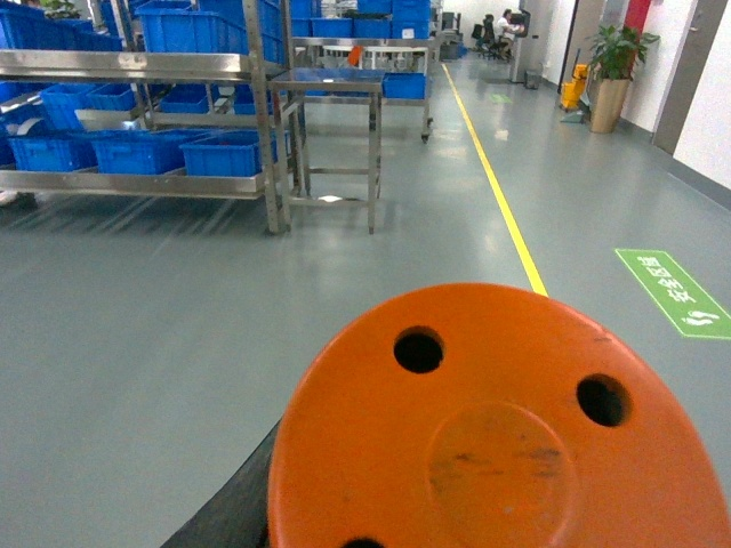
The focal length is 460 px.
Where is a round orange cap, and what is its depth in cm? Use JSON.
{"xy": [503, 434], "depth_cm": 7.4}
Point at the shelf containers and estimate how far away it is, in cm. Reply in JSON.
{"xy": [223, 154], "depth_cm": 220.0}
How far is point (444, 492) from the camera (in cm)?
6.9
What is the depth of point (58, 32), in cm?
219.0
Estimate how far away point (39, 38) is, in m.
2.081
